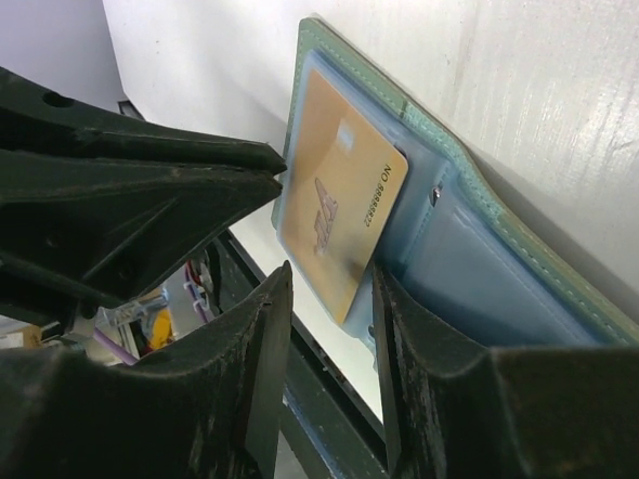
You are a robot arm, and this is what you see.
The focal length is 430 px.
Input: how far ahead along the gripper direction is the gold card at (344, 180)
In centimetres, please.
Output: The fingertips would draw level with the gold card at (344, 180) after a forward move of 2.2 centimetres.
